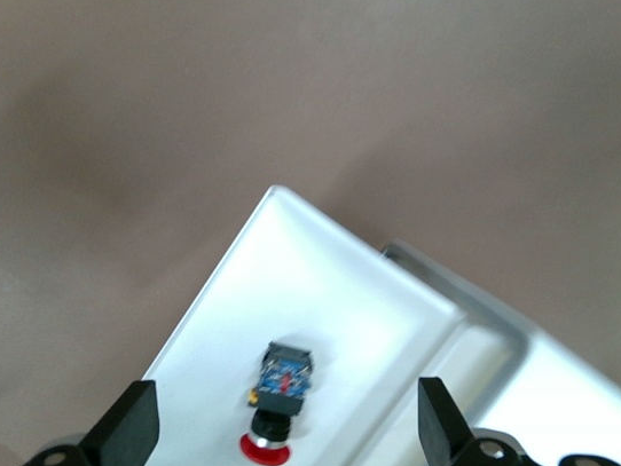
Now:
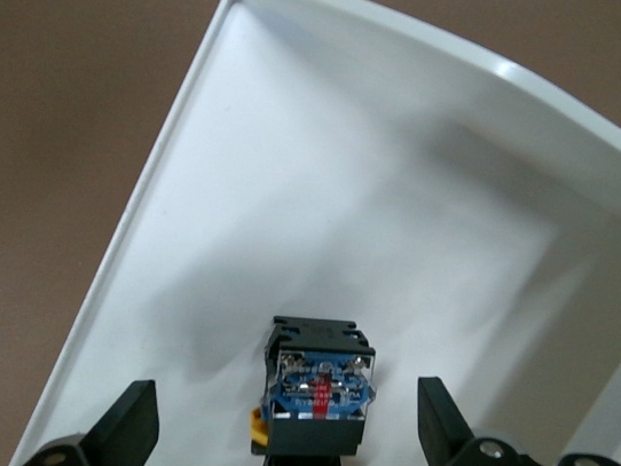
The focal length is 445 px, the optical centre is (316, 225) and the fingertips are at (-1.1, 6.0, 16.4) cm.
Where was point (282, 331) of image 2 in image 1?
[271, 349]
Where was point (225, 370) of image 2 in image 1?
[241, 366]
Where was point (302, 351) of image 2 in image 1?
[279, 358]
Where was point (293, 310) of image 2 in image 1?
[280, 341]
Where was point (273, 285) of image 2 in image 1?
[271, 328]
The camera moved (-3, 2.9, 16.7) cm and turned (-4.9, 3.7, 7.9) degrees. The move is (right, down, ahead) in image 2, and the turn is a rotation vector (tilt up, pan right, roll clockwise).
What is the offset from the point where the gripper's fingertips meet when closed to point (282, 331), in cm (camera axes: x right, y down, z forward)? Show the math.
Match in image 1: (271, 349)
Lens distortion: small, but the shift is too small to rely on once the turn is undone
Depth ≈ 16.3 cm
Right of the camera = (x - centre x) · depth / focal length = (282 - 316) · 16.3 / 445 = -1.2 cm
Down from the camera = (y - centre y) · depth / focal length = (331 - 225) · 16.3 / 445 = 3.9 cm
Offset = (right, down, depth) - fingertips = (-1.2, 3.9, 16.3) - (-1.1, 6.0, 16.4) = (-0.1, -2.1, -0.1) cm
Between the fingers? no
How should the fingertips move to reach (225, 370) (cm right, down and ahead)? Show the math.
Match in image 1: (241, 366)
Lens distortion: small
Corrected for the turn = (241, 366) rotated by (4.9, -3.7, -7.9) degrees = (231, 337)
Shift in y = 337 - 370 = -33 px
Pixels from centre = 337 - 225 = 112 px
Depth = (focal length · move down - pixels from centre · move ahead) / shift = (445 · 2.9 - 112 · 16.7) / (-33) = (1290.5 - 1870.4) / (-33) = -579.9 / (-33) = 17.6 cm
Right of the camera = (x - centre x) · depth / focal length = (225 - 316) · 17.6 / 445 = -3.6 cm
Down from the camera = (y - centre y) · depth / focal length = (370 - 225) · 17.6 / 445 = 5.7 cm
Offset = (right, down, depth) - fingertips = (-3.6, 5.7, 17.6) - (-1.1, 6.0, 16.4) = (-2.5, -0.3, 1.2) cm
Between the fingers? maybe
